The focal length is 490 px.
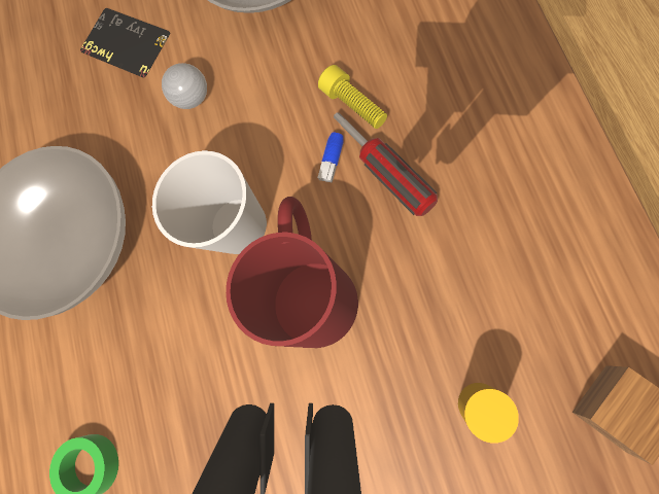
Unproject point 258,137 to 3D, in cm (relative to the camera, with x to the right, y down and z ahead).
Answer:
(-6.4, -9.9, 44.7)

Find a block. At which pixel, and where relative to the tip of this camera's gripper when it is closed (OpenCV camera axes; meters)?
[624,411], offset (0.196, 0.053, 0.174)

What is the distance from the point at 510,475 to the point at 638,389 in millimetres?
107

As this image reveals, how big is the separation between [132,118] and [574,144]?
0.396 metres

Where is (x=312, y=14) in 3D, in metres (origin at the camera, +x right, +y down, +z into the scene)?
(-0.016, -0.218, 0.463)

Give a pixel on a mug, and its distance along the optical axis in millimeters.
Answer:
(290,287), 408 millimeters

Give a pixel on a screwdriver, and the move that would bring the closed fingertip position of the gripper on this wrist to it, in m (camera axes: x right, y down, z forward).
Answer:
(393, 172), offset (0.061, -0.109, 0.254)

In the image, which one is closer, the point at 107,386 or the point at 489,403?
the point at 489,403

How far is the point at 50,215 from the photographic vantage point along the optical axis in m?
0.466

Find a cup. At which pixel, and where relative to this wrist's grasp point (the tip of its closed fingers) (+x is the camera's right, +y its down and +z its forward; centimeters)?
(207, 204), offset (-9.3, -8.7, 28.2)

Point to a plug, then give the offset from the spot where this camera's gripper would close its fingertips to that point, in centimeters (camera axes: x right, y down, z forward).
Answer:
(331, 157), offset (1.2, -12.5, 27.9)

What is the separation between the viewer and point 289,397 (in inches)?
15.47

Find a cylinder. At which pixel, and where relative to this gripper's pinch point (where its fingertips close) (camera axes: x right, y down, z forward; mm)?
[488,413], offset (107, 51, 163)

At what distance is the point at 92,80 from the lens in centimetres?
49.6

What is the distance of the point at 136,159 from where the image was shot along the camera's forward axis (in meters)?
0.467

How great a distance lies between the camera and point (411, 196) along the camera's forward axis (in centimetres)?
38.5

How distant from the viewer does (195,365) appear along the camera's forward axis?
41.3 cm

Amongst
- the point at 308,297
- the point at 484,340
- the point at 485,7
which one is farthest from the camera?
the point at 485,7

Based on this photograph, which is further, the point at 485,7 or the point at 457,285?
the point at 485,7

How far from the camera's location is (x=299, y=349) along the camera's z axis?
40.0cm

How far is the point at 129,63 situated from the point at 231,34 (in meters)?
0.108

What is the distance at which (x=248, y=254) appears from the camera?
1.056 feet

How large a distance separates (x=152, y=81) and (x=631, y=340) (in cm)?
46.9
